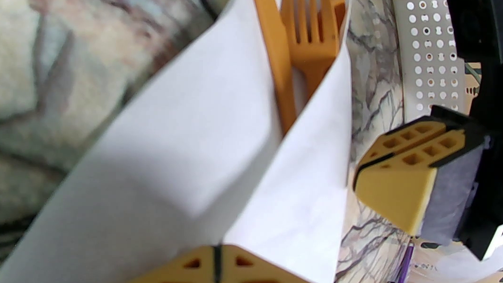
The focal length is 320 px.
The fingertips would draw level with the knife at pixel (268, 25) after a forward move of 0.05 meters.
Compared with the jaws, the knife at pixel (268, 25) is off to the right.
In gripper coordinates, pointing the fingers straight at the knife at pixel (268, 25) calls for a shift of 0.03 meters right and 0.06 meters up.
